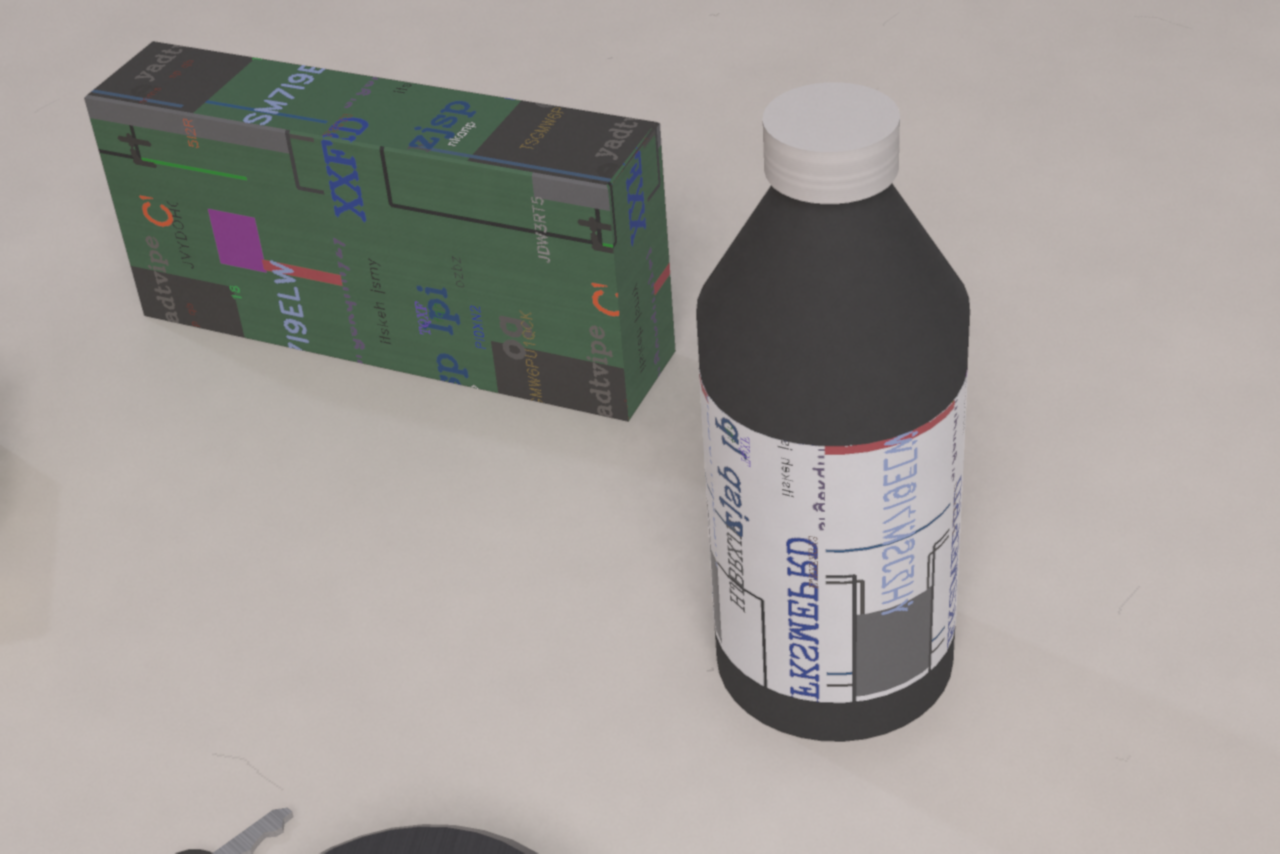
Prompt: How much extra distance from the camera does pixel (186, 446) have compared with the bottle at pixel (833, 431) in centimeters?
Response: 17.9 cm

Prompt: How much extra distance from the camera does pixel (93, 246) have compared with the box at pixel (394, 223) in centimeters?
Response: 11.3 cm

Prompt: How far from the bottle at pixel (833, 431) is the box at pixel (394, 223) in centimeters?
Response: 21.0 cm

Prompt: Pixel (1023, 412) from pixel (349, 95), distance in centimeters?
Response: 23.2 cm

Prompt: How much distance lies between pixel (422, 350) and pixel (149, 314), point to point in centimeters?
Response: 10.9 cm

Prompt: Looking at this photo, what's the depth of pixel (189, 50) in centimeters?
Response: 64.9 cm

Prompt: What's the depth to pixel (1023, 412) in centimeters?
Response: 61.3 cm

